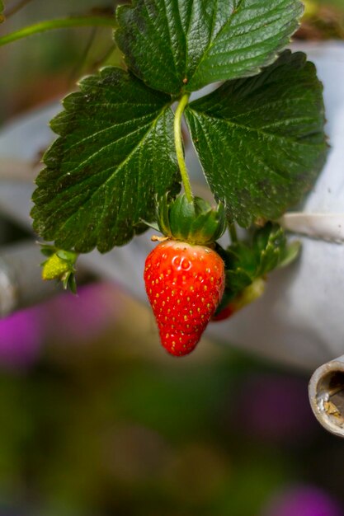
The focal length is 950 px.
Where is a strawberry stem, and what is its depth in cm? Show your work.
Pixel: (181, 146)
Edge pixels: (181, 96), (190, 202)
Size in pixels = sqrt((190 - 181)**2 + (202 - 96)**2) = 106 px
Physical size ~ 3.4 cm
Distance from the camera = focal length * physical size / size in pixels = 950 * 3.4 / 106 = 30.5 cm
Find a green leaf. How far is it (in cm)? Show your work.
Pixel: (106, 164)
Edge pixels: (73, 248), (139, 82)
Size in pixels = sqrt((139 - 73)**2 + (248 - 82)**2) = 179 px
Physical size ~ 5.9 cm
Distance from the camera = focal length * physical size / size in pixels = 950 * 5.9 / 179 = 31.3 cm
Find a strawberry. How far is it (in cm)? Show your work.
Pixel: (186, 275)
Edge pixels: (177, 354), (197, 198)
Size in pixels = sqrt((197 - 177)**2 + (354 - 198)**2) = 157 px
Physical size ~ 5.0 cm
Distance from the camera = focal length * physical size / size in pixels = 950 * 5.0 / 157 = 30.3 cm
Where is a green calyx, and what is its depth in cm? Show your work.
Pixel: (190, 220)
Edge pixels: (157, 213), (225, 227)
Size in pixels = sqrt((225 - 157)**2 + (227 - 213)**2) = 69 px
Physical size ~ 2.2 cm
Distance from the camera = focal length * physical size / size in pixels = 950 * 2.2 / 69 = 30.3 cm
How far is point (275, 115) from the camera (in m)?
0.32
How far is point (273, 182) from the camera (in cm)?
32.1
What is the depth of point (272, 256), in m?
0.34
